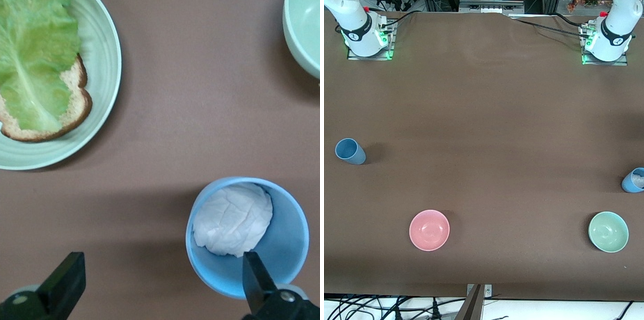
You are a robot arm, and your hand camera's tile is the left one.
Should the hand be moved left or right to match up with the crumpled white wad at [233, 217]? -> Right, no doubt.
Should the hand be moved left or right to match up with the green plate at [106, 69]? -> Left, no doubt.
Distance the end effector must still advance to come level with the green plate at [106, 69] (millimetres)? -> 117 mm.
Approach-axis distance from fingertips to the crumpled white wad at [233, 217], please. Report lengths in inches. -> Something like 2.6 in.
